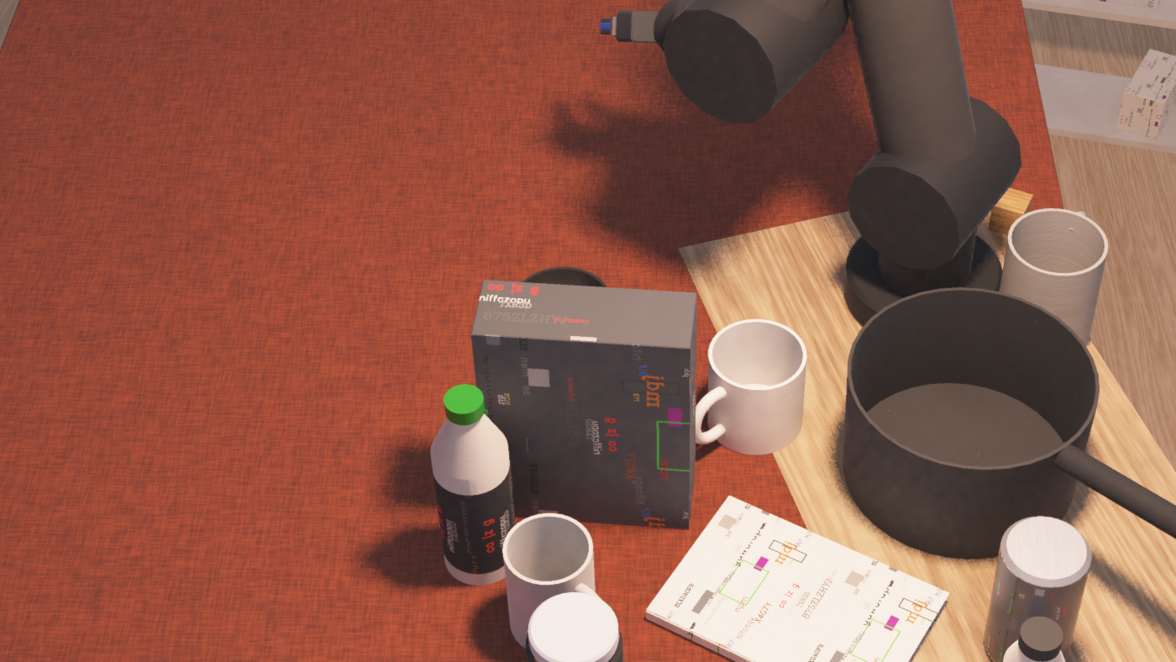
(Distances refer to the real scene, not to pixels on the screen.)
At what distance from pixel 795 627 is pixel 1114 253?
5.338ft

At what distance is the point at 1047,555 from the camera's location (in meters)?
1.471

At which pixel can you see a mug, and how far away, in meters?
(1057,253), 1.785 meters

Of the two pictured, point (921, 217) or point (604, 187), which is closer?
point (921, 217)

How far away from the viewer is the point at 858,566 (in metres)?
1.609

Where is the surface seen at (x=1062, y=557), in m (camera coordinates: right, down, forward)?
(0.347, 0.166, 1.470)

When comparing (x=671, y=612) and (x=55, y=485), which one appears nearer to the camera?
(x=671, y=612)

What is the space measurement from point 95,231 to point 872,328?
76.7 centimetres

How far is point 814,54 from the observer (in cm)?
162.1

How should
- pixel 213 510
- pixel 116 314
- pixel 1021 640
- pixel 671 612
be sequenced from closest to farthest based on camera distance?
1. pixel 1021 640
2. pixel 671 612
3. pixel 213 510
4. pixel 116 314

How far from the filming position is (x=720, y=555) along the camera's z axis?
162.1 centimetres

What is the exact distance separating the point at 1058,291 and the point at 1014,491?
22.5 centimetres

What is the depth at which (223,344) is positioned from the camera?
1823 mm

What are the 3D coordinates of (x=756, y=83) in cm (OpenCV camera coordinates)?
(13.4, -19.6, 159.3)

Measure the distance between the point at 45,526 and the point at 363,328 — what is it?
335 millimetres

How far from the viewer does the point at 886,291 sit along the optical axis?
1.792m

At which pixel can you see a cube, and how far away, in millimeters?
[1010,210], 1869 millimeters

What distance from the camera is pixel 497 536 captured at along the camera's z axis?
62.45 inches

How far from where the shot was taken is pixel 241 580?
1.633 meters
